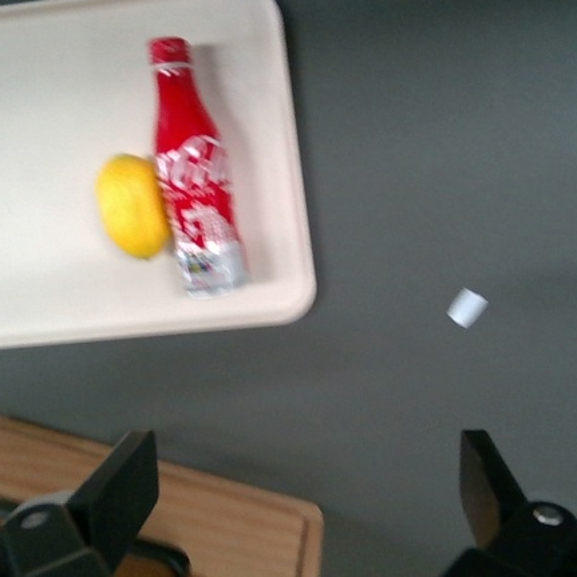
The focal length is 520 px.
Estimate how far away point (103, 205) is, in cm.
38.0
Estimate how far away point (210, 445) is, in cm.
48.2
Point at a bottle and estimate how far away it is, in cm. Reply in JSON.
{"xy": [190, 155], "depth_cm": 36.4}
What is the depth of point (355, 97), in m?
0.397
